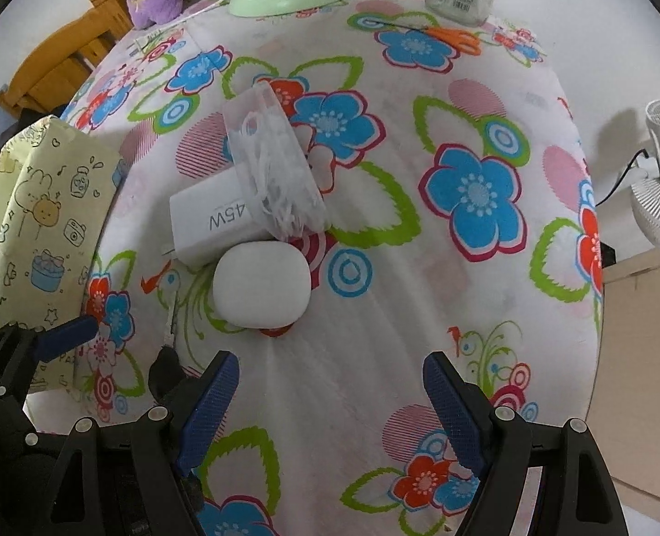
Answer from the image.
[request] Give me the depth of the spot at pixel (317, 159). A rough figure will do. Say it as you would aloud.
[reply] One hundred seventy-seven millimetres
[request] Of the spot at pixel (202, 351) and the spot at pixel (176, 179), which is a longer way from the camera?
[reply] The spot at pixel (176, 179)
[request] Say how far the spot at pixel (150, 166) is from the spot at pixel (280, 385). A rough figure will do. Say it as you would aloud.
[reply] Two hundred one millimetres
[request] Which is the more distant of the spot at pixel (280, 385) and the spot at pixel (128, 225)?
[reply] The spot at pixel (128, 225)
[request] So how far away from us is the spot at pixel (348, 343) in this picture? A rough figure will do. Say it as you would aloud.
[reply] One hundred fifty millimetres
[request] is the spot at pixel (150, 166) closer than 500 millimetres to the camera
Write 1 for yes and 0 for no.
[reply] 1
